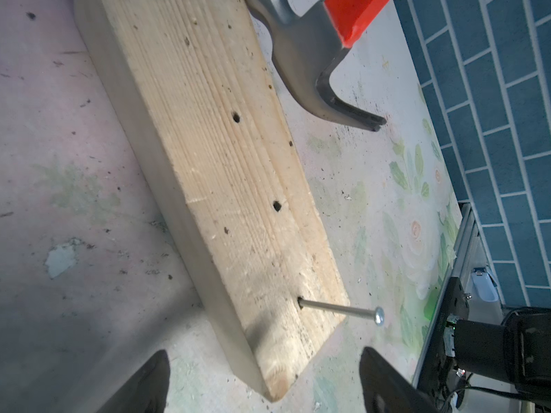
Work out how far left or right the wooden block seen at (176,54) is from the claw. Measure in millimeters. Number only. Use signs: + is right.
-40
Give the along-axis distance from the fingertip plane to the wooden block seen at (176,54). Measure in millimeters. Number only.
63
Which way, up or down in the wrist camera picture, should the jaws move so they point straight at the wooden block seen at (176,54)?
up
